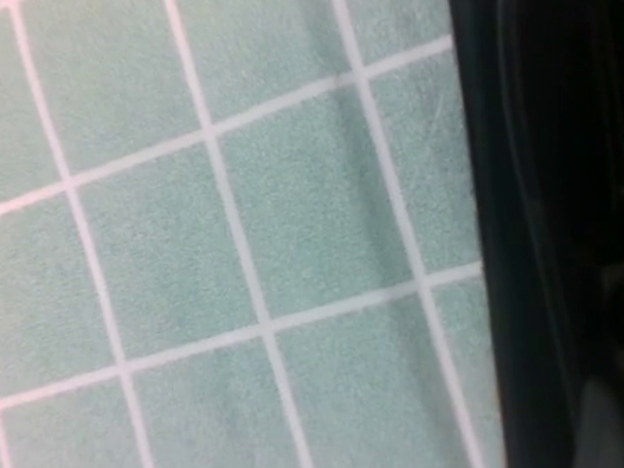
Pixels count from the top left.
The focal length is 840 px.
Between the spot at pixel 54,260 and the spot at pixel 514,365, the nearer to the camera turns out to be the spot at pixel 514,365.
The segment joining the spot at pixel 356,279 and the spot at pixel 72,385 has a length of 79 millimetres.
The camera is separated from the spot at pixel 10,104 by 214 millimetres.
